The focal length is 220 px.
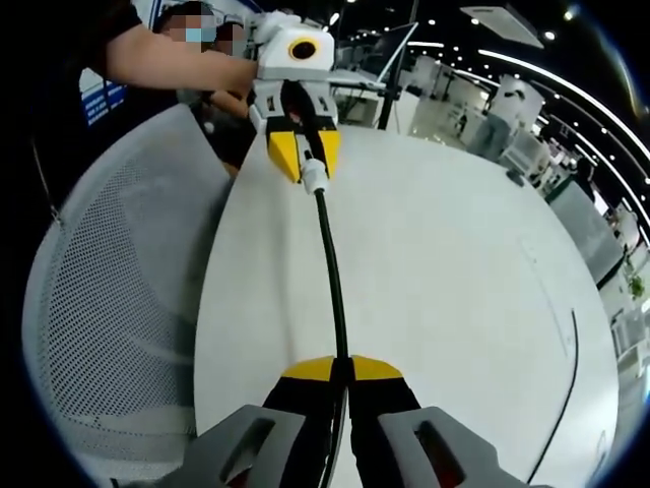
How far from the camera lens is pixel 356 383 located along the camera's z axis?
3.00 inches

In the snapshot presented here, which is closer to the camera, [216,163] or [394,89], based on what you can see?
[216,163]

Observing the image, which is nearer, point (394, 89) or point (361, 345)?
point (361, 345)

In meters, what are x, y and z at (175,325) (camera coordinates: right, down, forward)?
(-0.172, 0.079, 0.176)

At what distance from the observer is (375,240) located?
0.28m

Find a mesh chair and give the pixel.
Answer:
[113, 295]

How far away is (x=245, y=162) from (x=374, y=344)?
39.0 centimetres

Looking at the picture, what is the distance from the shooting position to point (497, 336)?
21.0 centimetres

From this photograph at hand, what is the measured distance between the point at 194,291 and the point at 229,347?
0.325 ft

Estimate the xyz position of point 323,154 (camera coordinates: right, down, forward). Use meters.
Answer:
(-0.009, -0.085, 0.173)

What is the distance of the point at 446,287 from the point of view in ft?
0.82

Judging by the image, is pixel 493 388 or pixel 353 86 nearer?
pixel 493 388

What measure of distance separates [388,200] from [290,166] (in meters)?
0.22

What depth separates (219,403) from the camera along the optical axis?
0.14 metres

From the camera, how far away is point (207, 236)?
27.3 cm

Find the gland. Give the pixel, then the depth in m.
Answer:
(313, 180), 0.158 m

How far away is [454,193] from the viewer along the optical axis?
16.07 inches

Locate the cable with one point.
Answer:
(334, 295)

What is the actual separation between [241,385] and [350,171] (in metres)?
0.38

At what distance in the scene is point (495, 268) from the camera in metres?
0.28
